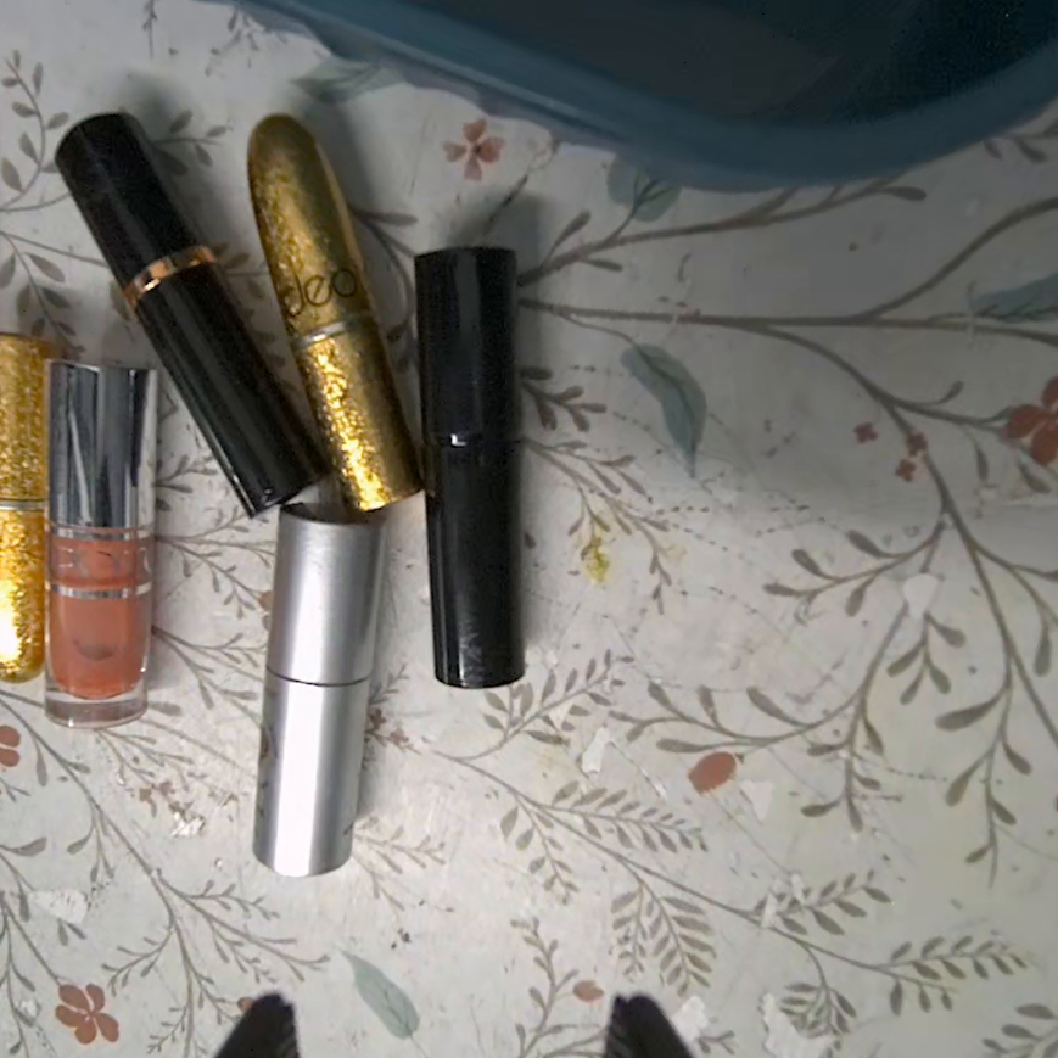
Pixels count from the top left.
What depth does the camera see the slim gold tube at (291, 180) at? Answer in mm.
158 millimetres

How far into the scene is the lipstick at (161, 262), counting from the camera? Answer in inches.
6.4 inches

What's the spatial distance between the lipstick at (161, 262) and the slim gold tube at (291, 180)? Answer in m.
0.030 metres

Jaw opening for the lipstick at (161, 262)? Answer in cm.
1.8 centimetres

